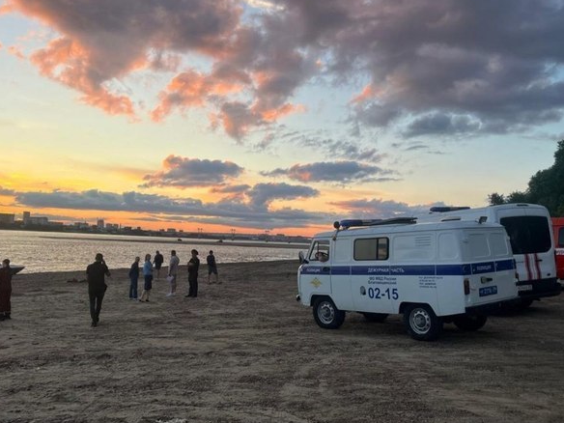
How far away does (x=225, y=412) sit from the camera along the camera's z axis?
657 centimetres

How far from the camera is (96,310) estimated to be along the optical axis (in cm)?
1430

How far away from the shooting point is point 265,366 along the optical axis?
9.11 m

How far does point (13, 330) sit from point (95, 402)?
7.65 metres

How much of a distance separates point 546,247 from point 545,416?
31.9 feet

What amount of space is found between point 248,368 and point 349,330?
462cm

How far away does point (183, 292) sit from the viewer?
24151mm

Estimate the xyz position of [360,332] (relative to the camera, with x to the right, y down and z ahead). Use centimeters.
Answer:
(200, 308, 1262)

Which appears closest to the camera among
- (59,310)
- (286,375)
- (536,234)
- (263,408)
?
(263,408)

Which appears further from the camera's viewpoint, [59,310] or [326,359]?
[59,310]

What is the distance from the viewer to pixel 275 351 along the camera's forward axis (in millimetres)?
10447

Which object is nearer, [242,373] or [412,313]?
[242,373]

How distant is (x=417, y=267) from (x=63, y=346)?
804 cm

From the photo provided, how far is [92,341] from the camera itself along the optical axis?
11962mm

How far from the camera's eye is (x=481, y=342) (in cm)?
1102

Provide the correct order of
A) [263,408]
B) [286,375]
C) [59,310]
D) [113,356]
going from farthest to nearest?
[59,310] → [113,356] → [286,375] → [263,408]

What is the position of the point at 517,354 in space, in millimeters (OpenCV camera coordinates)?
(4640, 2833, 9641)

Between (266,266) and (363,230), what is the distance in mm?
34191

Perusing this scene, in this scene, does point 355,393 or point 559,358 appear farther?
point 559,358

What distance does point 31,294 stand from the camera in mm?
23400

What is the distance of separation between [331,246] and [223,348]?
396cm

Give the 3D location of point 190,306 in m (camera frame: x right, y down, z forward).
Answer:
(-3.35, 3.52, 18.73)

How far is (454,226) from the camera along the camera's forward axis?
420 inches
